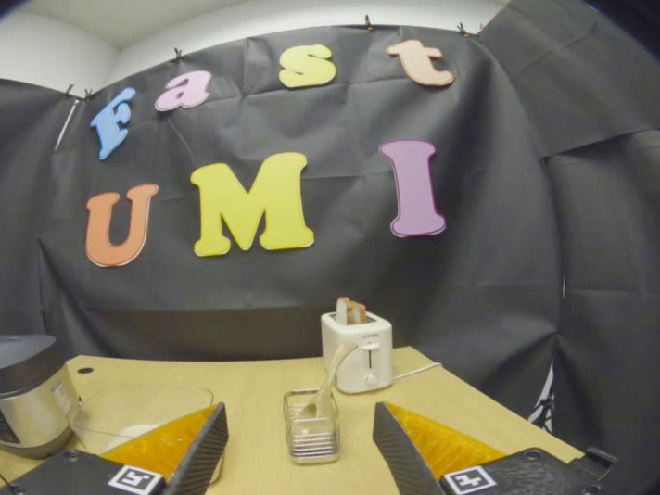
[request] How far away does pixel x=401, y=176 sit from the point where this was shot? Reply in plain English.
[reply] 82.3 centimeters or so.
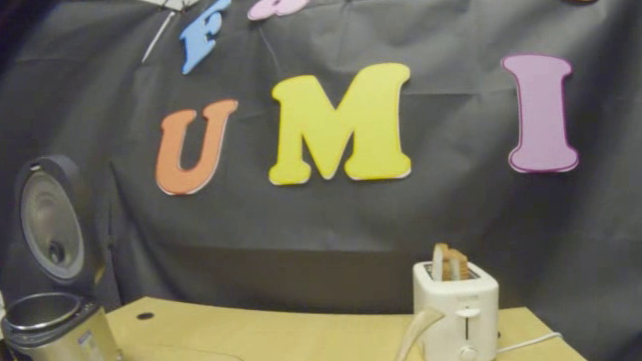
[request] How far away does pixel x=509, y=304 sit from the point where this was shot? Reply in plain English.
[reply] 58.0 centimeters or so.
